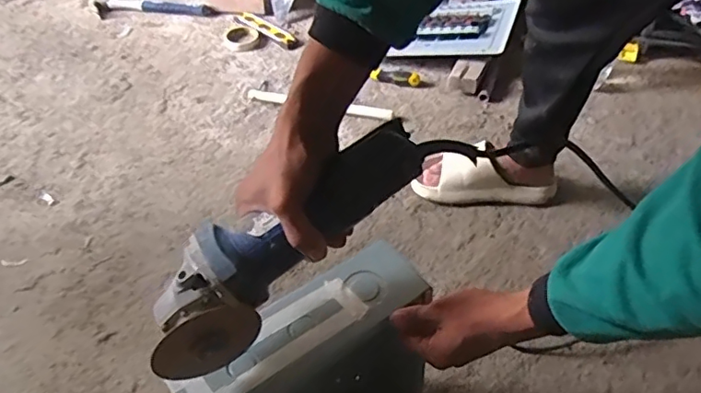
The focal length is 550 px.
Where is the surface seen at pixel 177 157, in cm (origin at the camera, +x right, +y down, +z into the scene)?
(-35.1, -7.6, 112.8)

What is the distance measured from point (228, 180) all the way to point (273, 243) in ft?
2.21

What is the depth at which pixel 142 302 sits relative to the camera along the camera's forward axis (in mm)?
883

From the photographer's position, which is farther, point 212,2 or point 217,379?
point 212,2

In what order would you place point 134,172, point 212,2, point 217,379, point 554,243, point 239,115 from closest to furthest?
point 217,379 < point 554,243 < point 134,172 < point 239,115 < point 212,2

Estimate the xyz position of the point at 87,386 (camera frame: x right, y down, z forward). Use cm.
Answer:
(-38.2, 27.7, 77.9)

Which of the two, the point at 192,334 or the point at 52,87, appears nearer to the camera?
the point at 192,334

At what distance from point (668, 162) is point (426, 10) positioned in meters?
0.88

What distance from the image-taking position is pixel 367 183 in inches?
17.92

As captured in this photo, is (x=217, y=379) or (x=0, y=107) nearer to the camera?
(x=217, y=379)

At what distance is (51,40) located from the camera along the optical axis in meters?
1.47

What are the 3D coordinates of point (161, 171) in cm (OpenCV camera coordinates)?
(-37.5, -4.7, 110.2)

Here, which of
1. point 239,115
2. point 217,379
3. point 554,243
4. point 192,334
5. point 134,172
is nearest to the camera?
point 192,334

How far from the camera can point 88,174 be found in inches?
43.38

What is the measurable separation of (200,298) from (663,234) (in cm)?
32.6

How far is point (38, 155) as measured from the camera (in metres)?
1.15

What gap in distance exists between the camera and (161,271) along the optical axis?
3.043ft

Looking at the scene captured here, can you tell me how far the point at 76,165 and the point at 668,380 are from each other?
1120 millimetres

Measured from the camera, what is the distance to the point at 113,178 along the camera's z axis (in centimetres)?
109.4

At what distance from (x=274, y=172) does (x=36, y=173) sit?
2.918 ft

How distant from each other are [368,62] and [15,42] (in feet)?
4.55

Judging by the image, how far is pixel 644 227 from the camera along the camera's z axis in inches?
13.62

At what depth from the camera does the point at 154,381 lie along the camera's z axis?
0.78 metres
